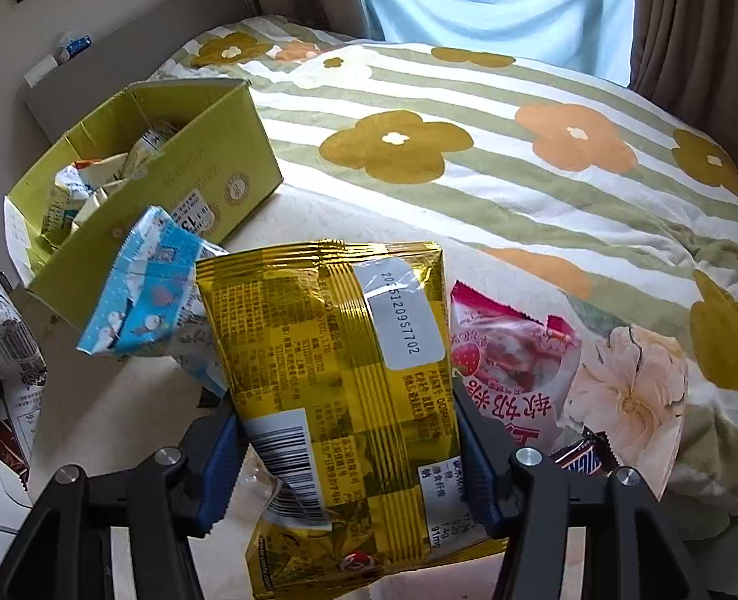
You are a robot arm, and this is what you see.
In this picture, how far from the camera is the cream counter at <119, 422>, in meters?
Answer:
That's 0.238 meters.
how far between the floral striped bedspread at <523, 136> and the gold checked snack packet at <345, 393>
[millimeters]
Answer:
About 747 millimeters, straight-line.
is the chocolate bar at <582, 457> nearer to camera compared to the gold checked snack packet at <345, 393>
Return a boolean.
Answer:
false
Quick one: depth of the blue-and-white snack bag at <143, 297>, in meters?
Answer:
I'd estimate 0.192 meters.
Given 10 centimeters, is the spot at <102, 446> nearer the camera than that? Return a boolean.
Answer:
false
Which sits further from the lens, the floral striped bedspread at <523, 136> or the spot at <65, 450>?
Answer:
The floral striped bedspread at <523, 136> is further.
